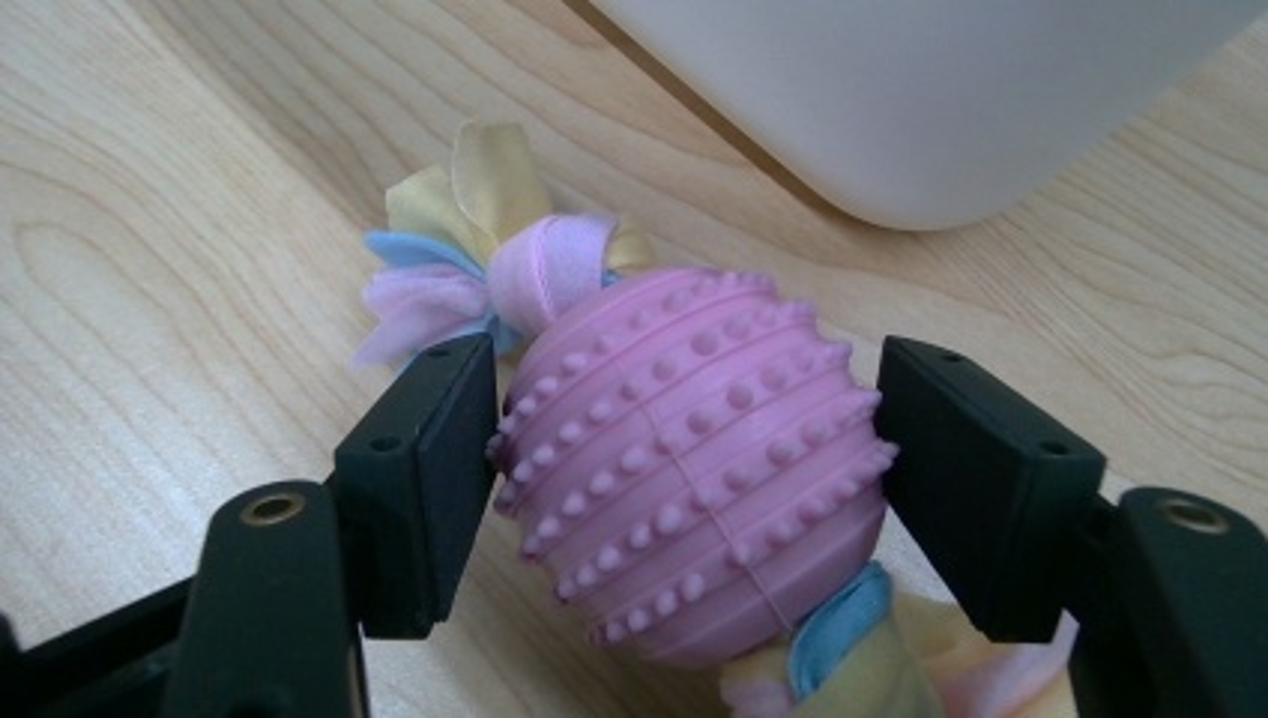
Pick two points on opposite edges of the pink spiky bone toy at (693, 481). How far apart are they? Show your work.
Actual span ≈ 4.6 cm
Opposite edges: (557, 593), (848, 354)
Span in pixels = √((848 − 557)² + (593 − 354)²) = 377 px
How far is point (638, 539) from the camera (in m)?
0.071
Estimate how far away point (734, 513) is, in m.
0.071
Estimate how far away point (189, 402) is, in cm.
12.3
